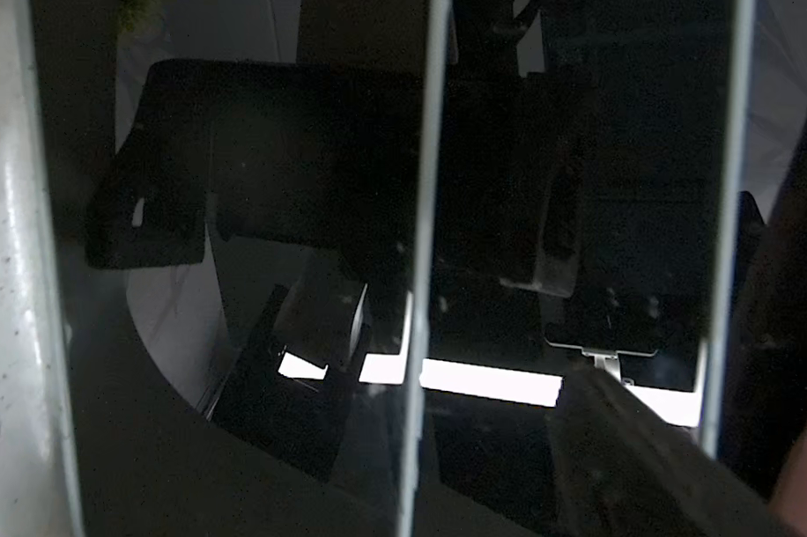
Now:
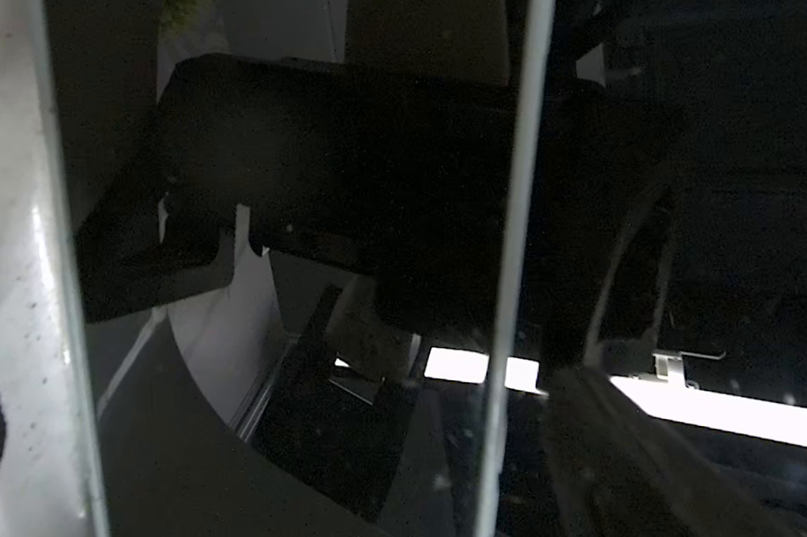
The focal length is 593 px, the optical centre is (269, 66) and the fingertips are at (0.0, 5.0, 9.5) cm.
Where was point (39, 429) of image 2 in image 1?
[10, 379]
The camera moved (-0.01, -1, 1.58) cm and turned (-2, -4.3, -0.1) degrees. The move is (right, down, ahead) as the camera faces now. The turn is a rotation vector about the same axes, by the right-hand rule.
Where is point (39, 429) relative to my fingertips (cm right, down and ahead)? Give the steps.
Same point in image 1: (10, 379)
Lens distortion: small
Corrected for the turn = (10, 379) rotated by (2, 4.3, 0.1) degrees = (65, 344)
Parallax in y = 344 - 429 = -85 px
Pixels from centre = 344 - 66 = 278 px
Depth = (focal length × move down - pixels from centre × move ahead) / parallax = (593 × (-1) - 278 × 1.58) / (-85) = (-593 - 439.24) / (-85) = -1032.24 / (-85) = 12.1 cm
Right of the camera ≈ -4.7 cm
Down from the camera ≈ 7.0 cm
From the fingertips = (right, down, depth) - fingertips = (-4.7, 7.0, 12.1) - (0.0, 5.0, 9.5) = (-4.7, 2.0, 2.6) cm
Would closing now pinch that exact spot? no
